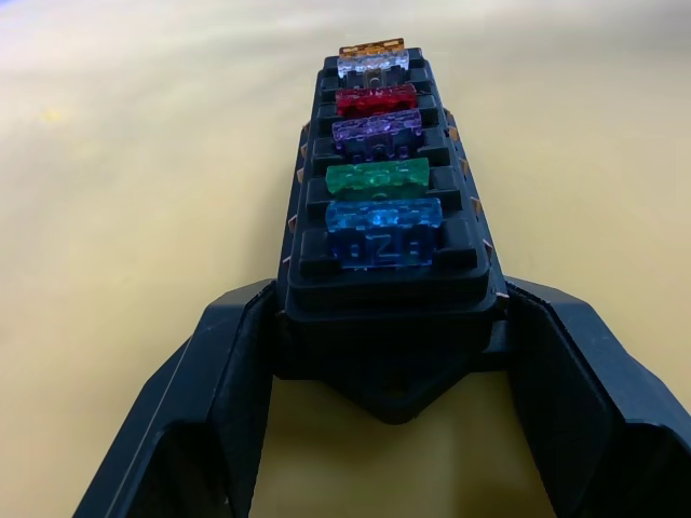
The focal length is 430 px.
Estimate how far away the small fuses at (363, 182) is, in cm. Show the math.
Physical size ~ 2.3 cm
Endpoints: (327, 186), (428, 177)
Size in the image = sqrt((428 - 327)**2 + (186 - 177)**2) = 101 px
Distance = focal length * physical size / size in the image = 430 * 2.3 / 101 = 9.8 cm
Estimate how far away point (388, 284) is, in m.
0.08
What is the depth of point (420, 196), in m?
0.09
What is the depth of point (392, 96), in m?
0.12
